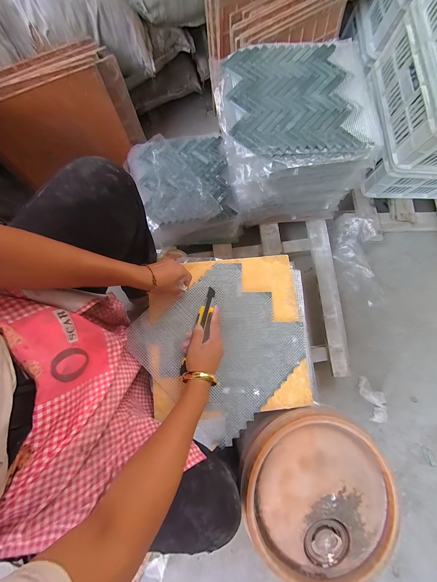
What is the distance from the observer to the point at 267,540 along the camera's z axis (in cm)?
39.2

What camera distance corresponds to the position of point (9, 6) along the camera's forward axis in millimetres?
519

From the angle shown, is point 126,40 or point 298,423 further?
point 126,40

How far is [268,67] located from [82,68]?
0.461 m

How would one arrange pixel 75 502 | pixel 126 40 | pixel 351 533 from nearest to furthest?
pixel 75 502 → pixel 351 533 → pixel 126 40

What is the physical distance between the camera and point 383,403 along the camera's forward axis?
2.367 feet

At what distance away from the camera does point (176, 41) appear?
2.176 ft

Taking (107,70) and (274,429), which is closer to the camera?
(274,429)

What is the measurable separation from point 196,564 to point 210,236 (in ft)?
3.300

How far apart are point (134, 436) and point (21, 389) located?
178 mm

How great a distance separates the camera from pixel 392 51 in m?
0.599

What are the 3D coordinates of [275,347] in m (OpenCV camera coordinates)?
(0.121, 0.120, 0.466)

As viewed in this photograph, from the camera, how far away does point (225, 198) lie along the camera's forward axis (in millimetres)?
676

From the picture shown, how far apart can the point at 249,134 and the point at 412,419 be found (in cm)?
101.0

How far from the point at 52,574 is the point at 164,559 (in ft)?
2.412

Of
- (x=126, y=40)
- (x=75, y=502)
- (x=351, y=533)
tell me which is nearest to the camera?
(x=75, y=502)

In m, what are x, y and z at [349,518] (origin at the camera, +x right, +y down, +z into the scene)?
(0.236, 0.411, 0.395)

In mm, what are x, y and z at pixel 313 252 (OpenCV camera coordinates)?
(335, -135, 773)

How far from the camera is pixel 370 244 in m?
0.812

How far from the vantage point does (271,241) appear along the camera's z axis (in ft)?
2.556

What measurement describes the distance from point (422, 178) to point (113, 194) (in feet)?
2.790

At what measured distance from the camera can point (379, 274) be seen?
2.670 feet

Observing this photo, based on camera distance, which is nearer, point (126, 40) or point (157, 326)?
point (157, 326)
